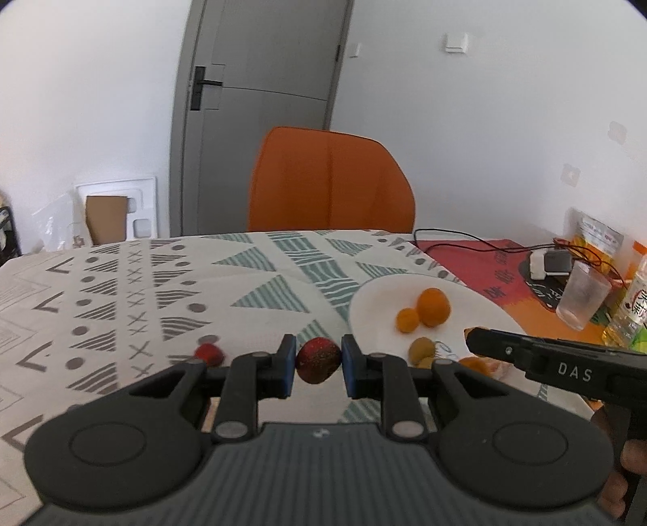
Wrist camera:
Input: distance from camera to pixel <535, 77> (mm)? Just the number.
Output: 578
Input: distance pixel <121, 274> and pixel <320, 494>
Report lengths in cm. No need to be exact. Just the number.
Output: 35
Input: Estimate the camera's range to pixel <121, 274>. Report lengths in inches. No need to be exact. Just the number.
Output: 12
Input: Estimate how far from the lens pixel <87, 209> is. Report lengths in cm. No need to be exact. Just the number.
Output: 115
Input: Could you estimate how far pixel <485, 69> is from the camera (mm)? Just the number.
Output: 723
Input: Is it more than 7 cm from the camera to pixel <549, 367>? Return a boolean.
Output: true
